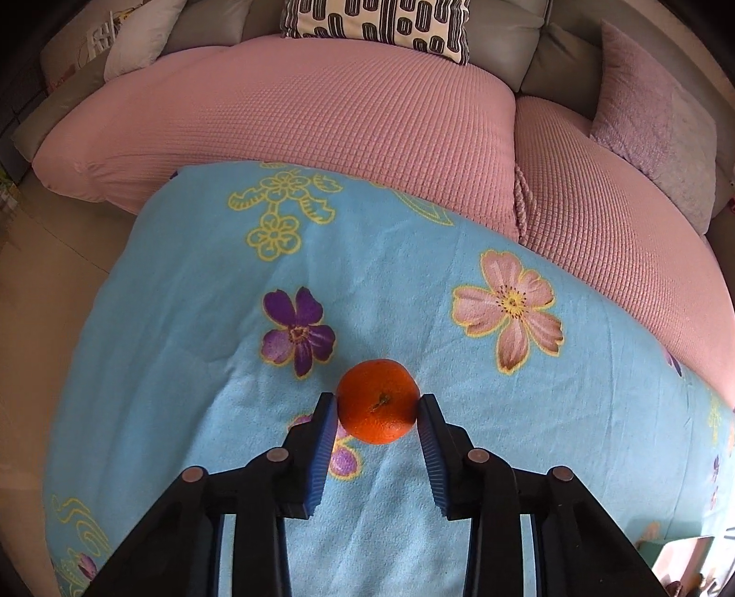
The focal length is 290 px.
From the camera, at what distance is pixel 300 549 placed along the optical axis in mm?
106

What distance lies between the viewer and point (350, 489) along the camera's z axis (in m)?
0.125

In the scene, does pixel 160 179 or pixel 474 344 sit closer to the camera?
pixel 474 344

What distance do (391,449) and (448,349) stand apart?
2.56 inches

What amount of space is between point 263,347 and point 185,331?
53mm

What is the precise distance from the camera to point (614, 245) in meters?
0.235

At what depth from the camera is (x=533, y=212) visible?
26.9cm

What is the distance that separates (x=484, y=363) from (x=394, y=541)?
0.381ft

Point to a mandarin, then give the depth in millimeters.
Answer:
(379, 400), 118 millimeters

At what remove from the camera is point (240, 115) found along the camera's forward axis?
269 millimetres

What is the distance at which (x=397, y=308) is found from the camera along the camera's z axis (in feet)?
0.546

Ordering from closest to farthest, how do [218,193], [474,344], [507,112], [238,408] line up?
[238,408], [474,344], [218,193], [507,112]

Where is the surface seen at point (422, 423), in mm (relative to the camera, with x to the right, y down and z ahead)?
(23, 52, 109)

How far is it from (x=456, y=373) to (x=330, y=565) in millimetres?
133

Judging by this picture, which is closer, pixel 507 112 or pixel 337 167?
pixel 337 167

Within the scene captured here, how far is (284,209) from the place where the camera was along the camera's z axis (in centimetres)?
18.7

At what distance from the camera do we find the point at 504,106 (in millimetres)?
389

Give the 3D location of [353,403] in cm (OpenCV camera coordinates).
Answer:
(-0.6, 4.6, 12.0)
